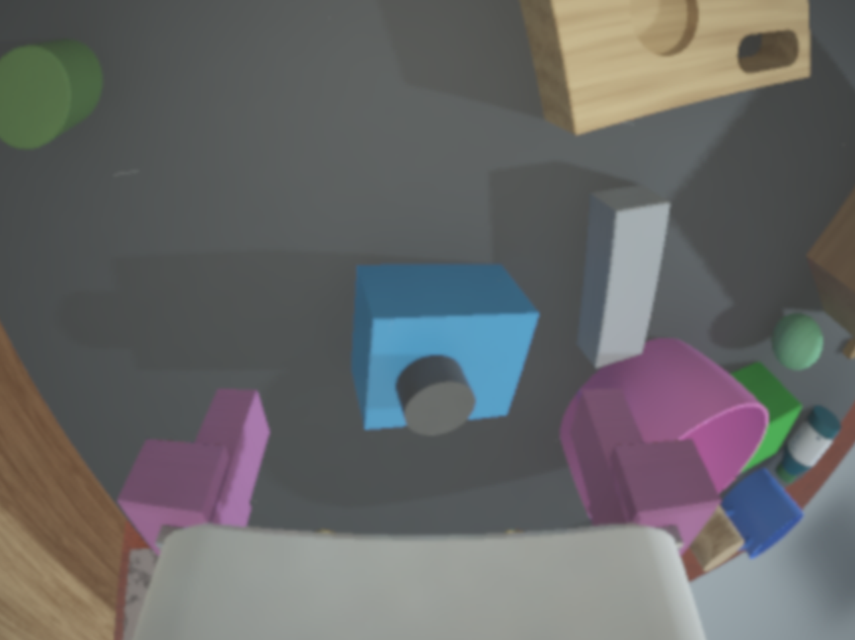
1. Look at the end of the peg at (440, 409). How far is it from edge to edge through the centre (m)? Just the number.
0.027
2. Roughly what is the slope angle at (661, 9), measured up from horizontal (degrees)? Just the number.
0
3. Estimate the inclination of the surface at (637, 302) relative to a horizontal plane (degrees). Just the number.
0
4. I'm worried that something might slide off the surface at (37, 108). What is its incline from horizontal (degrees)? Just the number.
0
